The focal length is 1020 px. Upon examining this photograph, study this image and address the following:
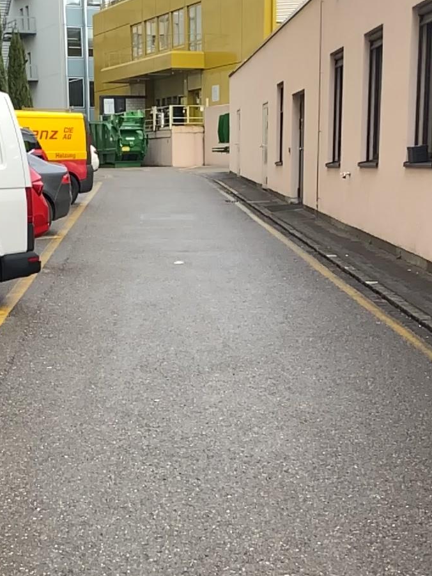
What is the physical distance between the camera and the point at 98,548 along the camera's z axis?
372 cm

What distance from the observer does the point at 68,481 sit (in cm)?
436

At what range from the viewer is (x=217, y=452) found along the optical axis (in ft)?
15.6

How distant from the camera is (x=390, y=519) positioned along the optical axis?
13.3 feet
